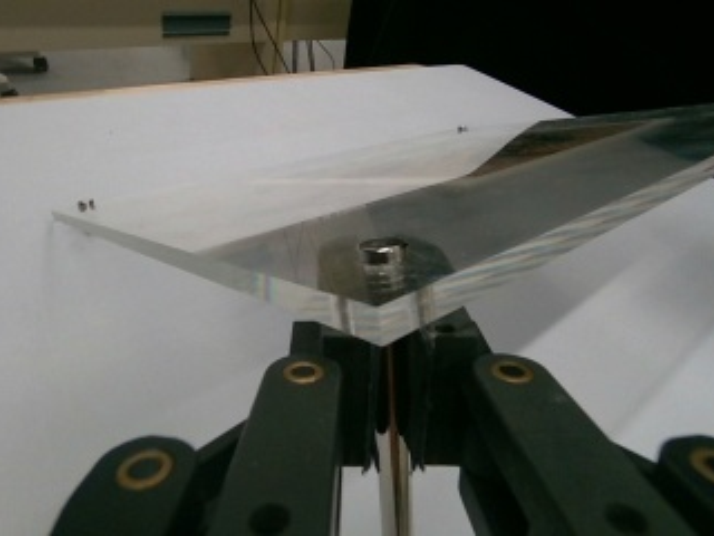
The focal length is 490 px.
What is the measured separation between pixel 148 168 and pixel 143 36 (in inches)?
47.68

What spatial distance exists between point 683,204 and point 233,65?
159.2 centimetres

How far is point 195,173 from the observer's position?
30.2cm

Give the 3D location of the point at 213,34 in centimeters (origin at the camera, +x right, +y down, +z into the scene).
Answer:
(-42.4, -68.6, 139.5)

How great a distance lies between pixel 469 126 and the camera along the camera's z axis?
453 millimetres

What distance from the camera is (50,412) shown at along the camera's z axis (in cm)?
16.3

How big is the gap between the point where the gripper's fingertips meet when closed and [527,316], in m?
0.167

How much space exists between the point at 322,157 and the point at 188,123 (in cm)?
10.4

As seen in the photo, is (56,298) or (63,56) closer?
(56,298)

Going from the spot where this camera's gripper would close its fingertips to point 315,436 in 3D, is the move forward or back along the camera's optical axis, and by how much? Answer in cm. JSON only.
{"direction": "back", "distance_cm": 5.5}

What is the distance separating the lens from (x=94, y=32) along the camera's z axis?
3.882ft

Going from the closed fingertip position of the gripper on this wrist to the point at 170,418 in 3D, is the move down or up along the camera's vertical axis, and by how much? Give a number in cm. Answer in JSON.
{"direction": "down", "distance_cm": 4.7}

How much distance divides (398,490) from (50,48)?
1.422 metres

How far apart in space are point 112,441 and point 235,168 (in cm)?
19.9

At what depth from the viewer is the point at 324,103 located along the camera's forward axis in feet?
1.427

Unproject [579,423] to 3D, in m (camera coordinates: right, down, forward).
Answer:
(0.028, 0.020, 0.062)

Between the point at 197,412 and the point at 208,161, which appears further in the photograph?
the point at 208,161

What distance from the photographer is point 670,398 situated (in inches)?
9.06

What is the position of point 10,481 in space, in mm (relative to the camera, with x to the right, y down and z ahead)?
(-108, 66, 143)

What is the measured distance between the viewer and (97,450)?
0.514 ft

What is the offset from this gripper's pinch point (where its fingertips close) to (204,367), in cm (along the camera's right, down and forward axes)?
(-6.4, 3.2, 7.7)

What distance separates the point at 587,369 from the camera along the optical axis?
0.235m

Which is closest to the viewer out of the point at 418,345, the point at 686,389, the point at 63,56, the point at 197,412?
the point at 418,345

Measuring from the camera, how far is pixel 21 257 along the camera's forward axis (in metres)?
0.216

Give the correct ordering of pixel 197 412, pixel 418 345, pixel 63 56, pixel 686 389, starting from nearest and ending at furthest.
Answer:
pixel 418 345
pixel 197 412
pixel 686 389
pixel 63 56

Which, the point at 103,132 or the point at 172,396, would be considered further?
the point at 103,132

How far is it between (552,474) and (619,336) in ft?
0.770
